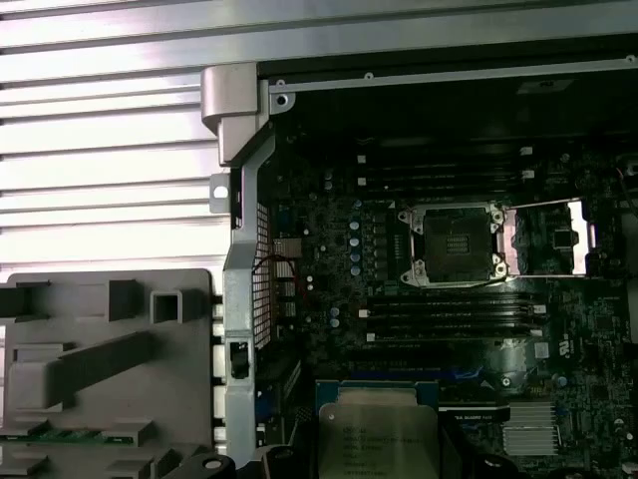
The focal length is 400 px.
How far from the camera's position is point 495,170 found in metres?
0.350

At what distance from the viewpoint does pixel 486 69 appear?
212mm

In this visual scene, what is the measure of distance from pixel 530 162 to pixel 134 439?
431mm

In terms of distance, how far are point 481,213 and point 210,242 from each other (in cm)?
25.8

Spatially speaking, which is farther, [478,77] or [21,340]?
[21,340]

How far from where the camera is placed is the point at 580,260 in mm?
297

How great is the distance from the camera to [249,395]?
0.211 m

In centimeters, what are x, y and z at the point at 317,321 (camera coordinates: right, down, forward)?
(-0.2, 7.0, 35.8)

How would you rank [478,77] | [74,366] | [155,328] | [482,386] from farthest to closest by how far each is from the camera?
[155,328], [482,386], [74,366], [478,77]

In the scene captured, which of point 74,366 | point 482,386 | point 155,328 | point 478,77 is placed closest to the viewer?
point 478,77

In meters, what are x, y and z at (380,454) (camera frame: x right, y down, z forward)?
(0.020, 0.069, 0.129)

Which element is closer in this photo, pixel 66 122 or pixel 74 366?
pixel 74 366

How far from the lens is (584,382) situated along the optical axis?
0.334 m

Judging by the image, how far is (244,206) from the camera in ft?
0.770

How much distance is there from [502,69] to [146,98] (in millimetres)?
351

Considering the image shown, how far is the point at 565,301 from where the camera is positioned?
34.0cm

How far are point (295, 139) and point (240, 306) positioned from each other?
149mm

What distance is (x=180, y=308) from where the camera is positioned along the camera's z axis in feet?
1.139

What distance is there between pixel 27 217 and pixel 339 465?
44.2 centimetres

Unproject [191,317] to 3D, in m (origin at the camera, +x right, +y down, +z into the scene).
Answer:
(-0.118, 0.068, 0.364)

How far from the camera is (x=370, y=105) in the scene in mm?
251

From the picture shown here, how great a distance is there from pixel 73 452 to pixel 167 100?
367mm

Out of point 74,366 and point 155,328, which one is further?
point 155,328
